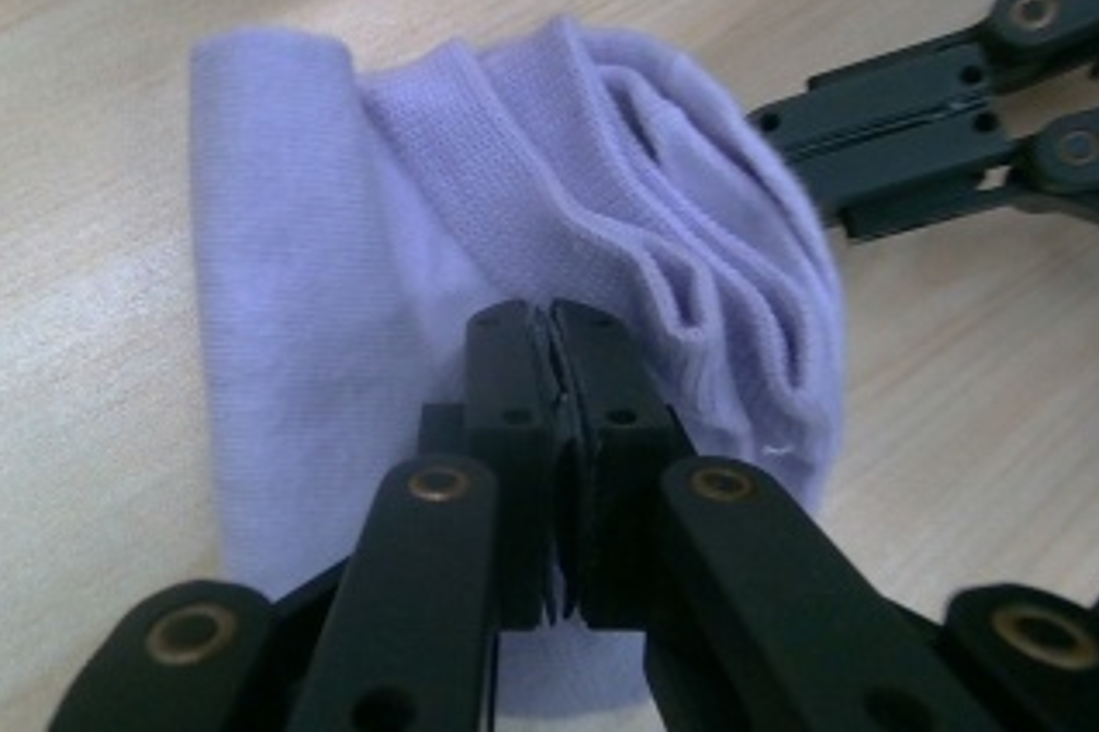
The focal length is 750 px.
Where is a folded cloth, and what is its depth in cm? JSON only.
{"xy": [426, 250], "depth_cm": 9.8}
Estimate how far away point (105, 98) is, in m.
0.12
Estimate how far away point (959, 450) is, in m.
0.15
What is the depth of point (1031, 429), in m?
0.15
